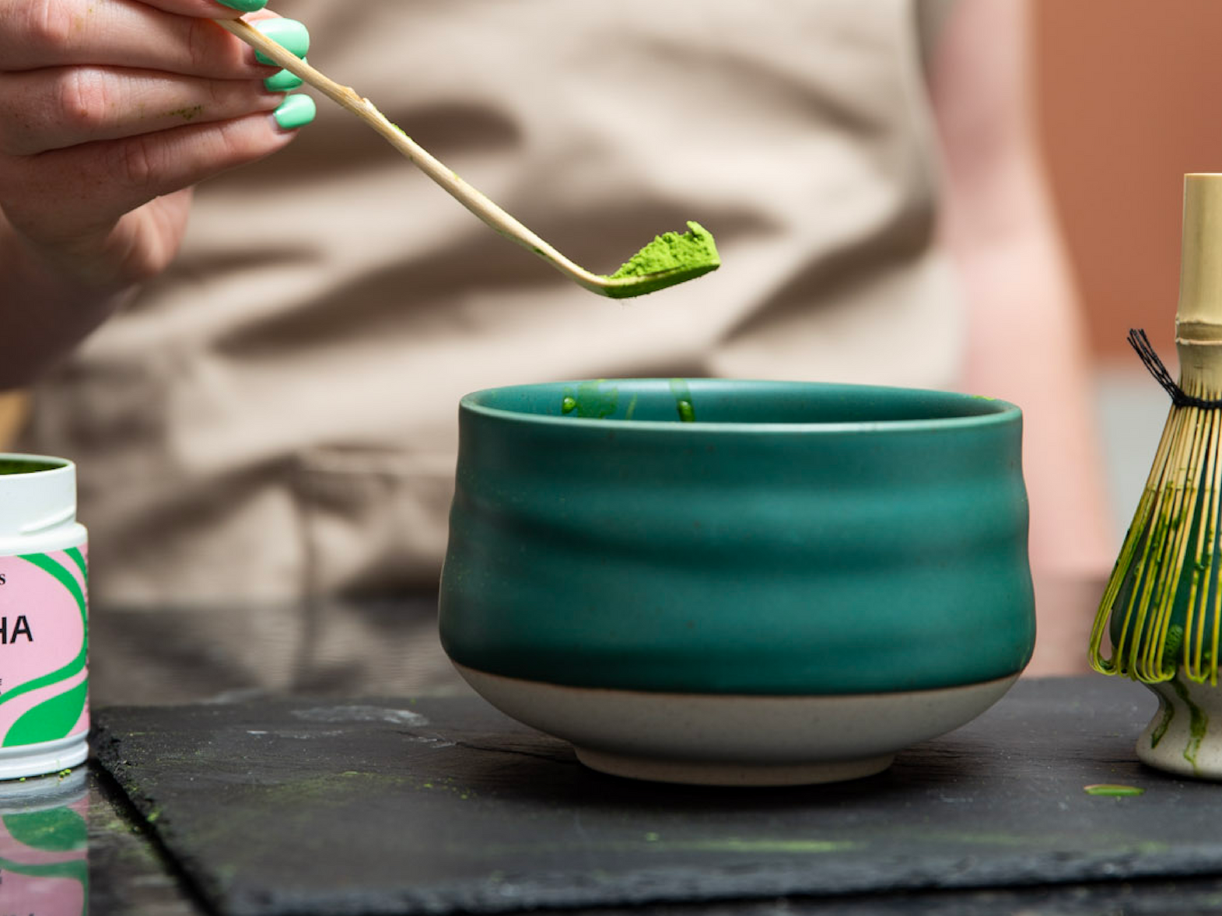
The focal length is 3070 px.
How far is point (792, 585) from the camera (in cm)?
59.8
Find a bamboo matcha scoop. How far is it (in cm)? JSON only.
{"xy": [625, 279], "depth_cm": 66.1}
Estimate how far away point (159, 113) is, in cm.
67.2
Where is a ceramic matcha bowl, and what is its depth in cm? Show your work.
Pixel: (737, 571)
Opposite edges: (446, 561), (1026, 580)
Span in the image = sqrt((1026 - 446)**2 + (580 - 561)**2) = 580 px
Physical span ~ 11.4 cm
Depth = focal length * physical span / span in the image = 3070 * 11.4 / 580 = 60.3 cm
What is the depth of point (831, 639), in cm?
59.6
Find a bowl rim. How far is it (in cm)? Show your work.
Pixel: (698, 429)
Opposite edges: (459, 406), (1020, 415)
Span in the image = sqrt((1020 - 459)**2 + (415 - 406)**2) = 561 px
Physical span ~ 11.2 cm
Depth = focal length * physical span / span in the image = 3070 * 11.2 / 561 = 61.3 cm
